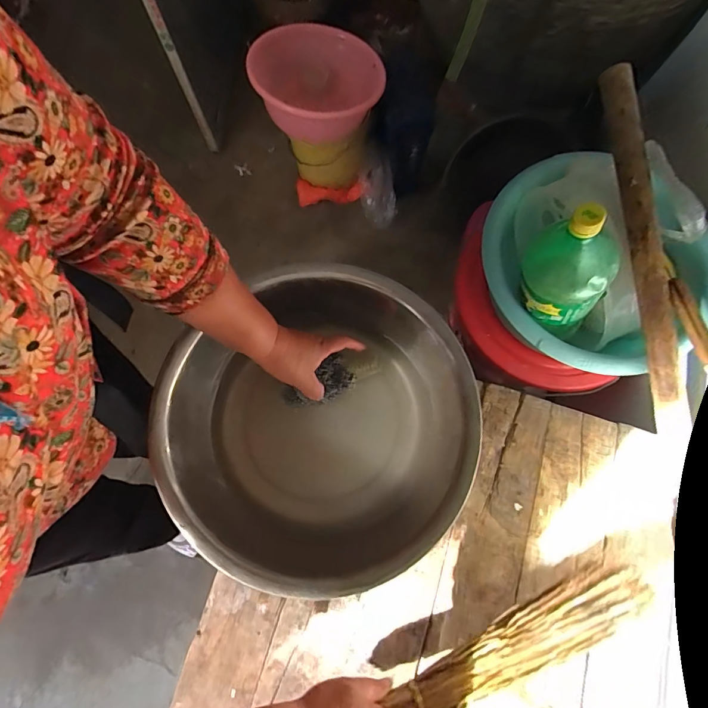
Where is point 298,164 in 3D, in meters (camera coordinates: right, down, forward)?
(-0.188, -0.639, 1.389)

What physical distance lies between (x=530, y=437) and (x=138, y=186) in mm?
546

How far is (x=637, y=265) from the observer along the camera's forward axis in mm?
538

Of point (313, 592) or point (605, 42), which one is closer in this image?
point (313, 592)

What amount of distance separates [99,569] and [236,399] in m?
0.939

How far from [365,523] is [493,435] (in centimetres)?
21.6

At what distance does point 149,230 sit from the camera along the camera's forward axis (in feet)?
1.123

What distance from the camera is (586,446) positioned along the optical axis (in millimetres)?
572

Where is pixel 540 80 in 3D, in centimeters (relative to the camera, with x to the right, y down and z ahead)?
(43.2, -63.4, 95.5)

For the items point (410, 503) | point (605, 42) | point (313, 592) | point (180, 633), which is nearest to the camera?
point (313, 592)

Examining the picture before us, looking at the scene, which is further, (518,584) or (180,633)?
(180,633)

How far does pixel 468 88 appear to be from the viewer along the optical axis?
109.9 centimetres

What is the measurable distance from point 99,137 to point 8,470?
22.8 cm

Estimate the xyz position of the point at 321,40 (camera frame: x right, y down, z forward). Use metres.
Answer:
(-0.093, -0.899, 1.181)

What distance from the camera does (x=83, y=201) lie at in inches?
11.41

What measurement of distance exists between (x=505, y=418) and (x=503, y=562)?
0.610 feet

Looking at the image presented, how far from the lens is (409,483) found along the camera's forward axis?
0.523 m

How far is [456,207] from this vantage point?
1.531 meters

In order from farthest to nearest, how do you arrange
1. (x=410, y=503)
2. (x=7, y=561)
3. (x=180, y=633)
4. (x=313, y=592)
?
(x=180, y=633) → (x=410, y=503) → (x=313, y=592) → (x=7, y=561)

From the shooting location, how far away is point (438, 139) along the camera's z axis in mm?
1272

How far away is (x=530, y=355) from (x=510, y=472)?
23.5 cm

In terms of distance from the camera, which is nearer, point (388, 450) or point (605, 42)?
point (388, 450)

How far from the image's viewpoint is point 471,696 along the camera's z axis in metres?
0.429
